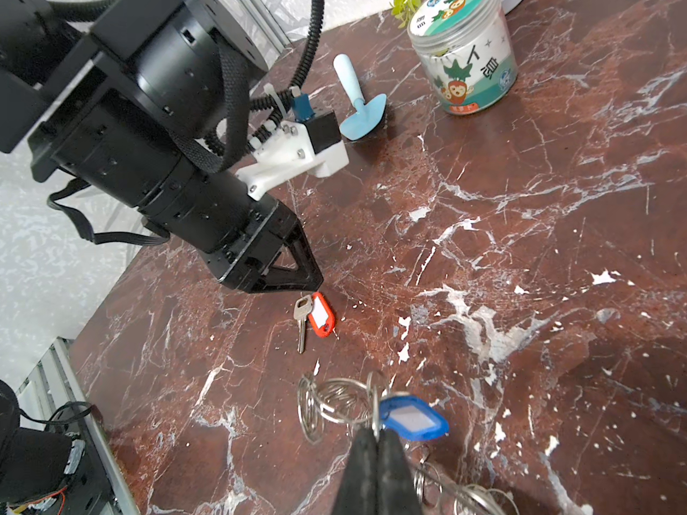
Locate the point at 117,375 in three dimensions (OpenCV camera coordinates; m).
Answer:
(-0.295, 0.144, 0.512)

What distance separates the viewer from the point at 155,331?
510 millimetres

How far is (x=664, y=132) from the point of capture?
0.235m

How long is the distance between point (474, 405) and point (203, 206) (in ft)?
0.700

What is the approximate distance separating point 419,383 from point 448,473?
0.177 feet

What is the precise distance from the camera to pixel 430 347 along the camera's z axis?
0.267m

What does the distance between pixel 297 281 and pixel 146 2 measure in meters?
0.207

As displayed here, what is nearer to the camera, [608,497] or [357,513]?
[357,513]

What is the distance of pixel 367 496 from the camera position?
0.233 feet

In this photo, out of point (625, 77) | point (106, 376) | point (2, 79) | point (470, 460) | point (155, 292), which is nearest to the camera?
point (2, 79)

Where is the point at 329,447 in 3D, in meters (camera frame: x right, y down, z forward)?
(-0.009, 0.131, 0.277)

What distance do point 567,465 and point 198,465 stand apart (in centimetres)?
30.2

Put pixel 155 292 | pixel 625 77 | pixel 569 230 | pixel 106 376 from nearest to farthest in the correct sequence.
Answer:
pixel 569 230 → pixel 625 77 → pixel 106 376 → pixel 155 292

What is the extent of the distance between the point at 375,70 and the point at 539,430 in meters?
0.475

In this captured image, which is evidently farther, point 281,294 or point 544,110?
point 281,294

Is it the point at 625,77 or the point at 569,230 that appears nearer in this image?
the point at 569,230

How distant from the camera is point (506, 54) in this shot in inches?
12.60

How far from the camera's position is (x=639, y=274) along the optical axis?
0.207 meters

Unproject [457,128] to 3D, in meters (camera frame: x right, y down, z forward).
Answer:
(0.118, -0.125, 0.360)

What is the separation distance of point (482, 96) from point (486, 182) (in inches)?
3.57

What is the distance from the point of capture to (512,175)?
29.3 cm

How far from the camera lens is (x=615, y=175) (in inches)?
9.52

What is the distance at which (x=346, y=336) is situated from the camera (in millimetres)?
317
